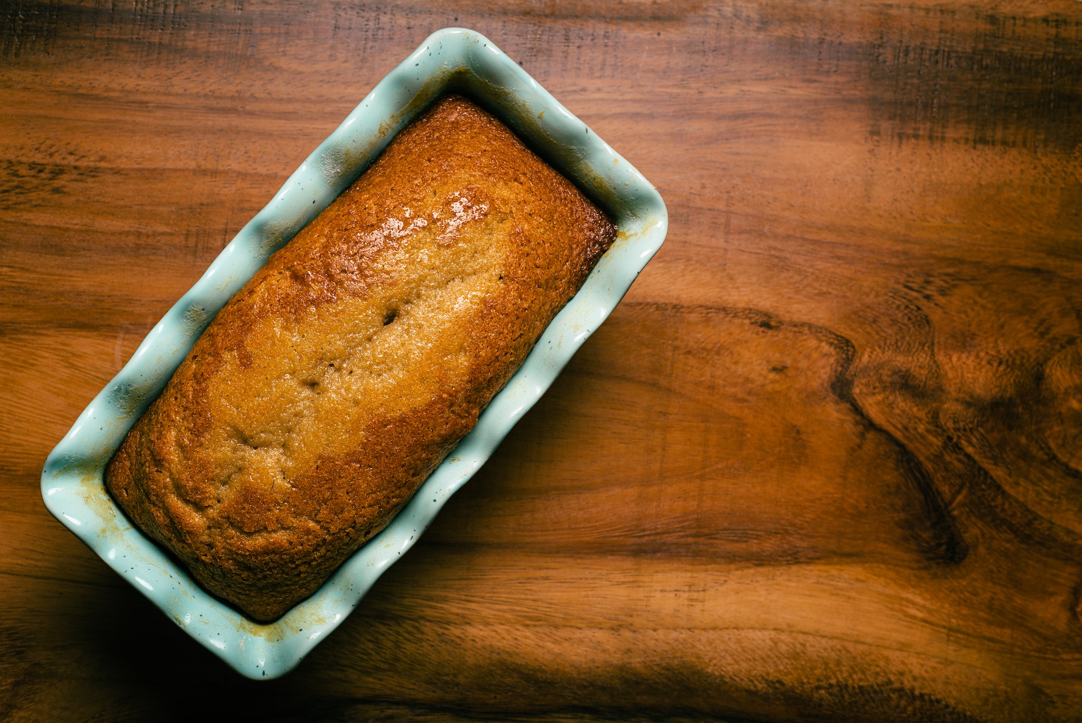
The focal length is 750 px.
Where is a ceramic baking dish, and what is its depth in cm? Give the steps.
Position in the image: (252, 250)
Opposite edges: (133, 586), (560, 109)
Size in pixels = √((560 − 133)² + (586 − 109)²) = 640 px
True size ≈ 27.1 cm
Depth = focal length × true size ÷ size in pixels = 750 × 27.1 ÷ 640 = 31.8 cm
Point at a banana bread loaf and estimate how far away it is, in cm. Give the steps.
Position in the image: (356, 360)
Opposite edges: (178, 555), (538, 161)
Size in pixels = √((538 − 178)² + (555 − 161)²) = 534 px
True size ≈ 21.9 cm
Depth = focal length × true size ÷ size in pixels = 750 × 21.9 ÷ 534 = 30.8 cm
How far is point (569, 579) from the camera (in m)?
0.387
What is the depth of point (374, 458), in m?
0.307
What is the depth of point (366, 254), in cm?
30.5
